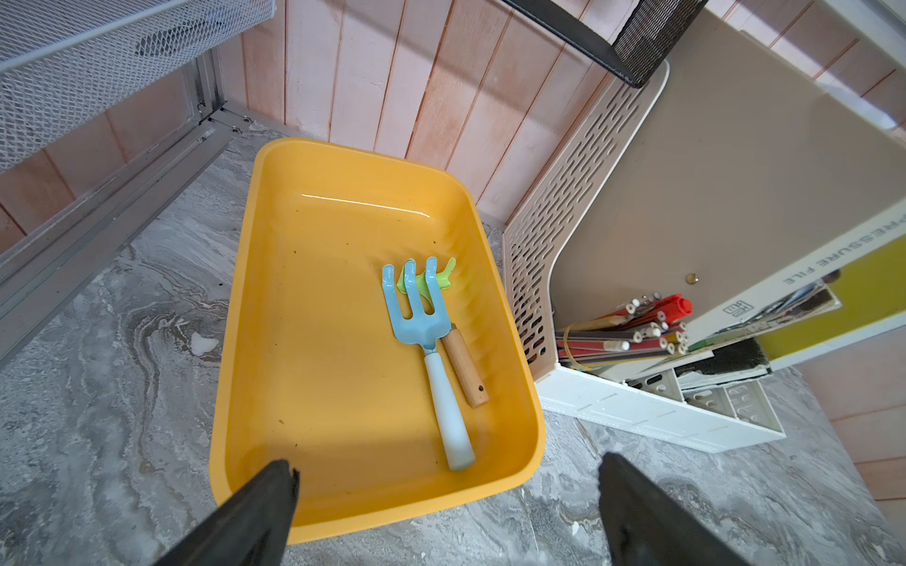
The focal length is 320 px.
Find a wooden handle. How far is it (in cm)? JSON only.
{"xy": [467, 372], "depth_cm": 33.0}
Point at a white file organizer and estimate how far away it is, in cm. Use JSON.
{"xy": [652, 411], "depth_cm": 33.8}
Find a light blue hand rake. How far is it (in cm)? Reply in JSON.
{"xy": [420, 331], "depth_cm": 34.3}
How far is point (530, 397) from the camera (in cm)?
28.6
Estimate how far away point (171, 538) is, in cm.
20.8
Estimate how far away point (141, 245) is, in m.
0.299
